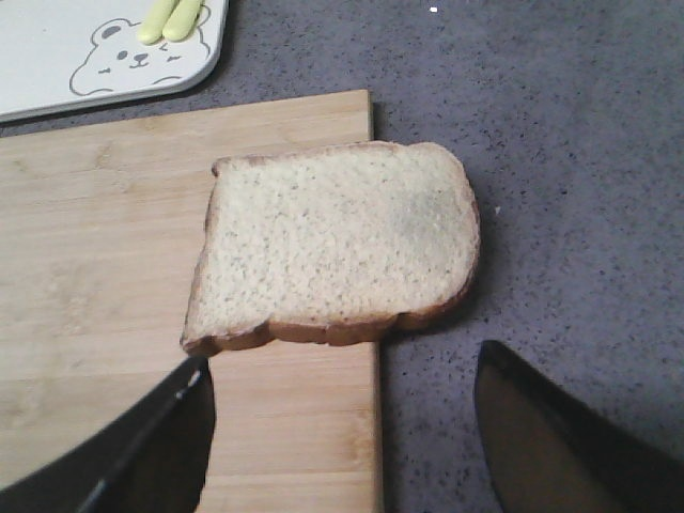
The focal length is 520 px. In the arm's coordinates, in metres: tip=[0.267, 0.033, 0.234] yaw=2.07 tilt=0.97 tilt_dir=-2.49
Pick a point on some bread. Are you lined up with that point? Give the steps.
Bread: at (338, 245)
Where the gripper would land, going straight down: (419, 488)
Offset right in the picture: about -0.025 m
Offset up in the picture: about 0.101 m
Picture right, in the arm's axes = (cos(yaw), sin(yaw)) = (cos(2.07), sin(2.07)) = (-0.479, 0.878)
Picture up, in the arm's axes = (-sin(yaw), cos(yaw)) = (-0.878, -0.479)
Move = offset right * picture right + offset up * picture up = -0.025 * (-0.479, 0.878) + 0.101 * (-0.878, -0.479) = (-0.077, -0.070) m
Goal = tip + move = (0.267, 0.033) + (-0.077, -0.070) = (0.190, -0.037) m
Distance to move = sqrt((-0.077)^2 + (-0.070)^2) = 0.104 m
Lined up (within 0.02 m)? 0.104 >= 0.02, so no
